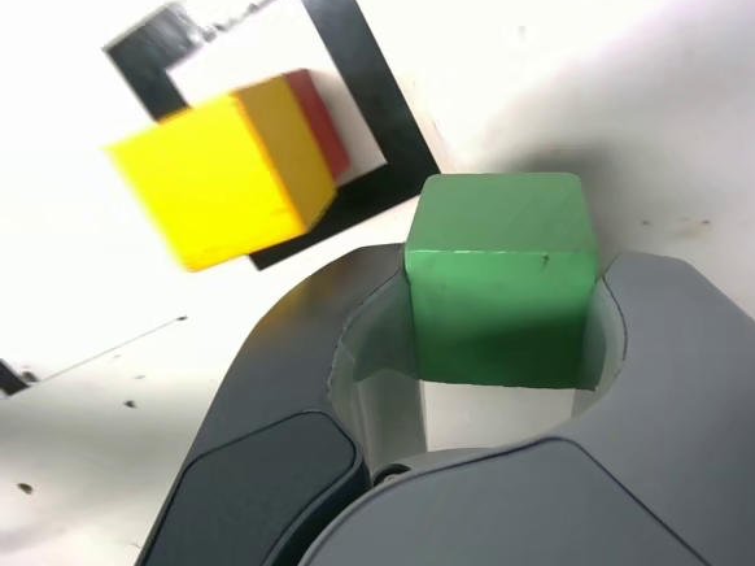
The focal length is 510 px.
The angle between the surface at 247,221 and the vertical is 88 deg.
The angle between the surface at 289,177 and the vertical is 1 deg.
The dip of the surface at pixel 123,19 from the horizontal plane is 0 deg.
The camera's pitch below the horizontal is 61 deg.
